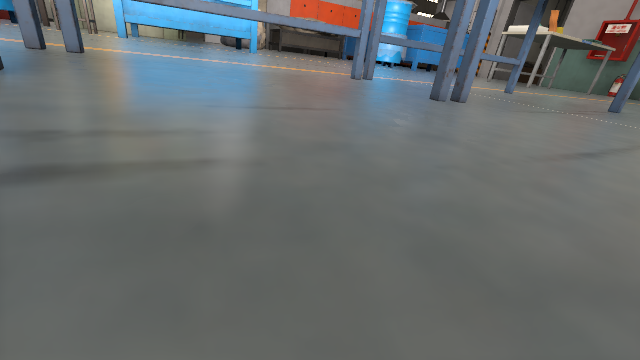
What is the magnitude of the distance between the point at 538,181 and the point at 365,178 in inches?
8.96

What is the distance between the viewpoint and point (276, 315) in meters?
0.127

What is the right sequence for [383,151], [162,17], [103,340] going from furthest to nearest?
1. [162,17]
2. [383,151]
3. [103,340]

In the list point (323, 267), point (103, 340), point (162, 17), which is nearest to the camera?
point (103, 340)

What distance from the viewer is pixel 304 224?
19.6cm

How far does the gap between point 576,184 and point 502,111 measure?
2.472 feet

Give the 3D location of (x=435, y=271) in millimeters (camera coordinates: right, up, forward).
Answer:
(69, -55, 168)

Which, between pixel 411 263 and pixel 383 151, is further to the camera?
pixel 383 151

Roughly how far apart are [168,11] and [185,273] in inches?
142.76

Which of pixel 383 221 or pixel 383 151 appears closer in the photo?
pixel 383 221

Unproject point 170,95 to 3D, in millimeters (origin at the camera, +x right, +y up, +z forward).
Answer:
(-288, 163, 541)

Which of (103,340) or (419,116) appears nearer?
(103,340)

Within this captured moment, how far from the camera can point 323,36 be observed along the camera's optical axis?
277.82 inches

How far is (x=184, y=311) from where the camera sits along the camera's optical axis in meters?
0.123

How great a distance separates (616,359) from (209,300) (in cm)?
18.8

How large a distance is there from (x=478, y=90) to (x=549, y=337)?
2270mm

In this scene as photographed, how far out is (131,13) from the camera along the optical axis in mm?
2800

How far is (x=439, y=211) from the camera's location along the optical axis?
0.238m

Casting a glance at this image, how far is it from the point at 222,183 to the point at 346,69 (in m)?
2.510

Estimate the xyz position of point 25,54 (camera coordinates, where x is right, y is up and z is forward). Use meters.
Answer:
(-0.863, 0.368, 0.821)

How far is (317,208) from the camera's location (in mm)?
218

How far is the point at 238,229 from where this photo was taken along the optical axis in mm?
182

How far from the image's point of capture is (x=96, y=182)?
0.213 meters
